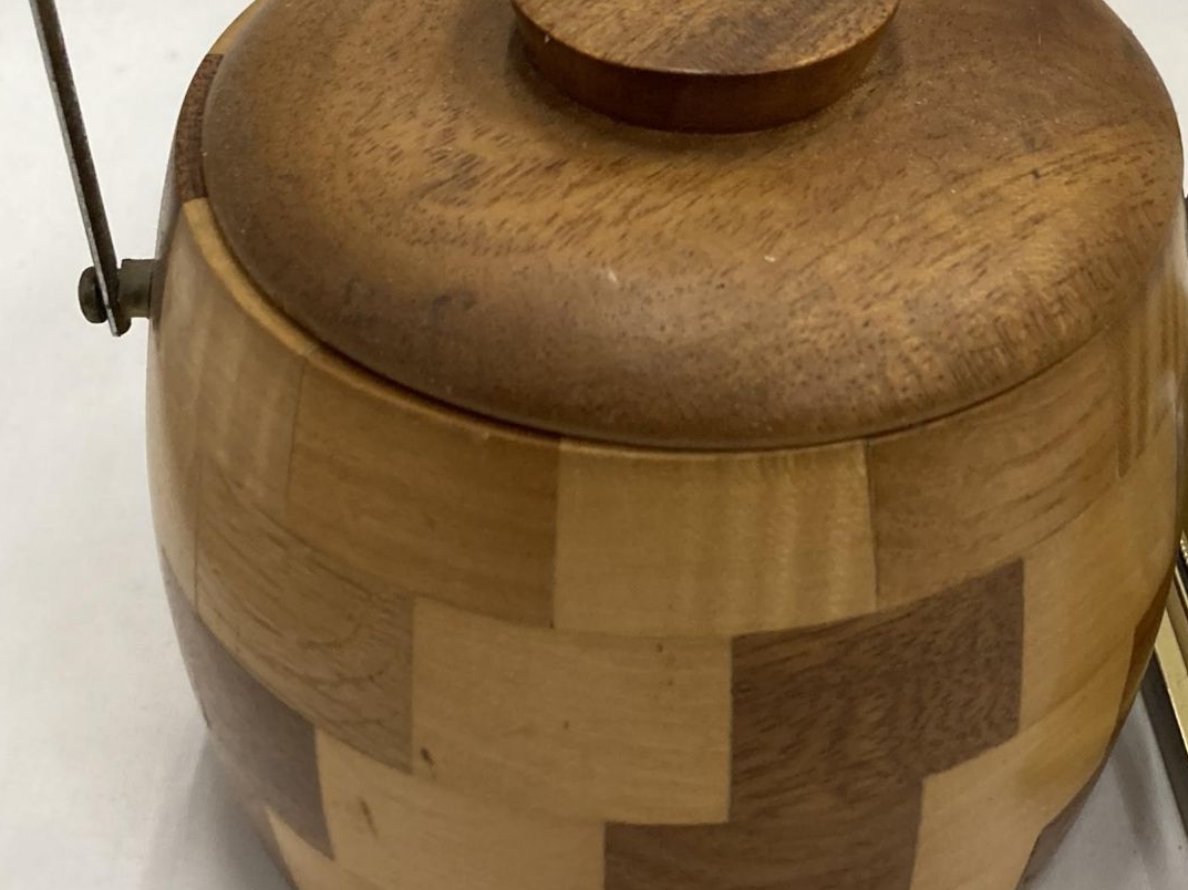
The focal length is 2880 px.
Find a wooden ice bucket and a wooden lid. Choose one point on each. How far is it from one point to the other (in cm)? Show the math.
Wooden ice bucket: pixel (674, 401), depth ≈ 46.7 cm
Wooden lid: pixel (687, 220), depth ≈ 48.4 cm
Offset in the image plane ≈ 2.9 cm
Depth offset = 48.4 - 46.7 = 1.7 cm
Distance = √(offset in the image plane² + depth offset²) = √(2.9² + 1.7²) = 3.4 cm
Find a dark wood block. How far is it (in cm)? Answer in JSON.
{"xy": [758, 879], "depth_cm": 51.1}
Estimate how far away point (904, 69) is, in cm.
52.2
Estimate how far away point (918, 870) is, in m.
0.53
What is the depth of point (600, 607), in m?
0.48
